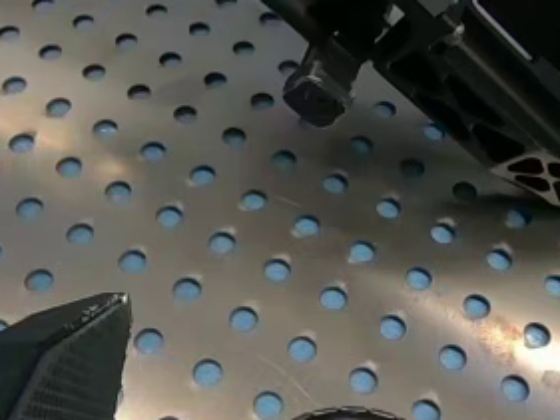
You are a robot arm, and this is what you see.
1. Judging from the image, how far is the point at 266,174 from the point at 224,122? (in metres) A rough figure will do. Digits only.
0.02
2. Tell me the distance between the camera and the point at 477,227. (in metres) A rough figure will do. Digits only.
0.22
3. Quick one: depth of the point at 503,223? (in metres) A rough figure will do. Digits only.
0.22
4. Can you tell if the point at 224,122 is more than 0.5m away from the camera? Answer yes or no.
No.
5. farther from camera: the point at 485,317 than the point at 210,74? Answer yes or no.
No.
